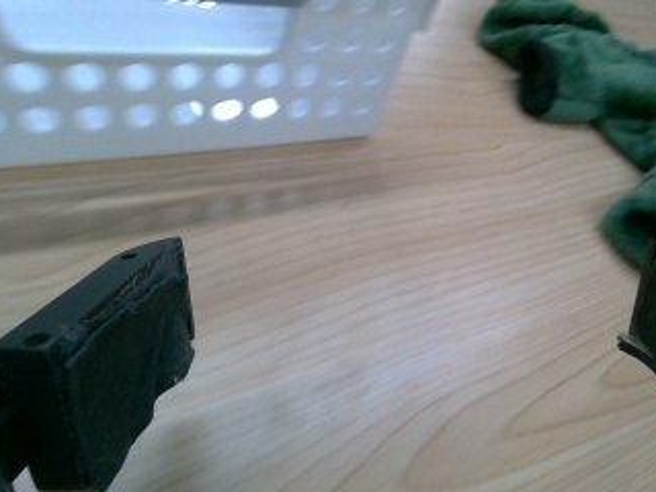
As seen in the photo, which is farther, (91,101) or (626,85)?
(626,85)

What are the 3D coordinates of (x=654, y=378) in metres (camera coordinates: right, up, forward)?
(0.128, -0.052, 0.163)

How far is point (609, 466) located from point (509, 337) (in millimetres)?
51

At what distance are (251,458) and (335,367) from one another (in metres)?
0.036

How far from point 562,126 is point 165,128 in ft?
0.786

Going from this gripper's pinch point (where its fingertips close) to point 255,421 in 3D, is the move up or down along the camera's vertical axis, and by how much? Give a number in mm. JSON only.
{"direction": "down", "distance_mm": 42}

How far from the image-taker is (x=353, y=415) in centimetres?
13.3

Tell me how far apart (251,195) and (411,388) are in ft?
0.312

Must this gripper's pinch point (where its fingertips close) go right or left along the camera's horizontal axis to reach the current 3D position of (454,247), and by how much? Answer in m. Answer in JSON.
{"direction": "right", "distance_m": 0.035}

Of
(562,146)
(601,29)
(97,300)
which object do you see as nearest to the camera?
(97,300)

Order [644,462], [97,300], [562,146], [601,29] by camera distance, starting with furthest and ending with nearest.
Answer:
[601,29] → [562,146] → [644,462] → [97,300]

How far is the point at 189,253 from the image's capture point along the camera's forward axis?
15.8 centimetres

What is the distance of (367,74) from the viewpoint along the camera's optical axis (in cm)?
18.5

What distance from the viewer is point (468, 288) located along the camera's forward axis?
6.82 inches

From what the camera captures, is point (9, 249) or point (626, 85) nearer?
point (9, 249)

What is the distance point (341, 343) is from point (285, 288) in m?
0.028

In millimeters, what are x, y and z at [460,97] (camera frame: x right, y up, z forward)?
(82, 92, 268)

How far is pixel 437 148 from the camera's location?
22.8 cm

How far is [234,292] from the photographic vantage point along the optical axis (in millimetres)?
151

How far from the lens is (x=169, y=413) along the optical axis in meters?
0.124

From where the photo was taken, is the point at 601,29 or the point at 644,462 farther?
the point at 601,29

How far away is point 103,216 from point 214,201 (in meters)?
0.037

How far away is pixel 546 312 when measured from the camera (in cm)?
17.4

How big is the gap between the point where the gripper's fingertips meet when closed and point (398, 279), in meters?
0.057

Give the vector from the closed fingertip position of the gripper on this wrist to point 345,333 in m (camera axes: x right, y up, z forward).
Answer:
(-0.013, -0.022, 0.037)

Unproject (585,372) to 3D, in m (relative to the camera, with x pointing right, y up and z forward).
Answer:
(0.097, -0.047, 0.159)

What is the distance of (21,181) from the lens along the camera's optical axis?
163 mm
